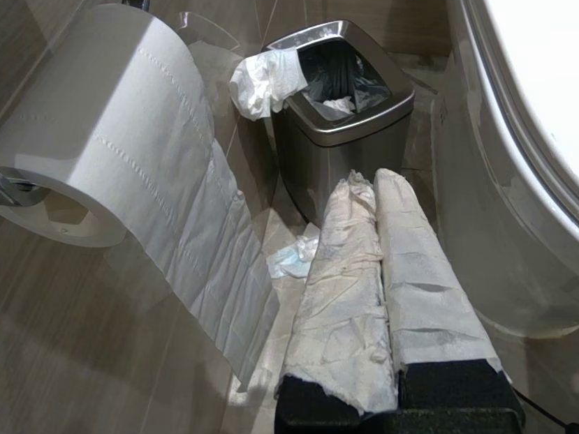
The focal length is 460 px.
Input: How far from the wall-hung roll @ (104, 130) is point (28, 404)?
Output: roughly 21.4 centimetres
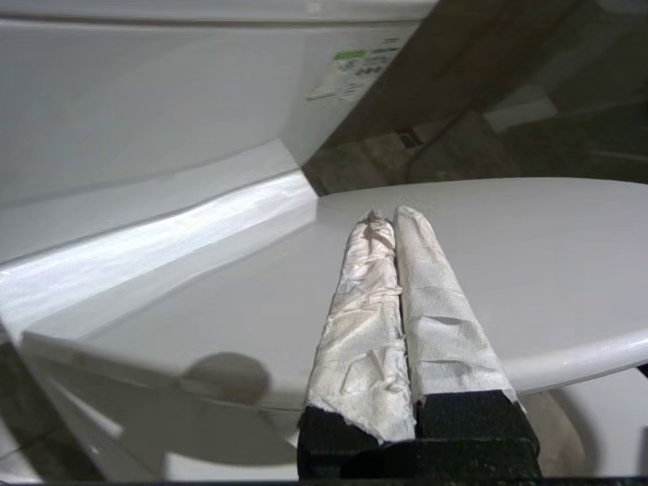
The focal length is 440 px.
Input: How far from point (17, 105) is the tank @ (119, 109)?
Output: roughly 6.5 centimetres
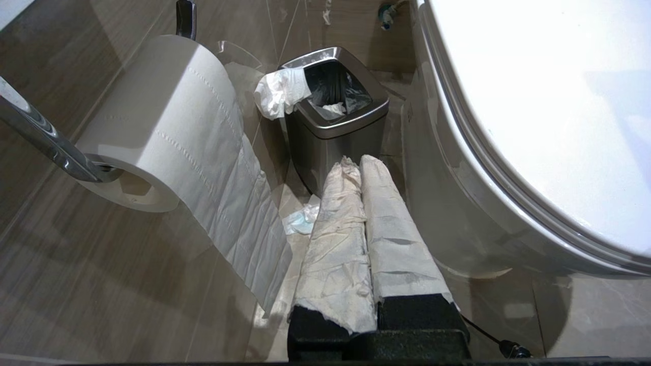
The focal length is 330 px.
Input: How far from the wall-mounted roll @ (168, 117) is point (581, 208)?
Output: roughly 38.4 centimetres
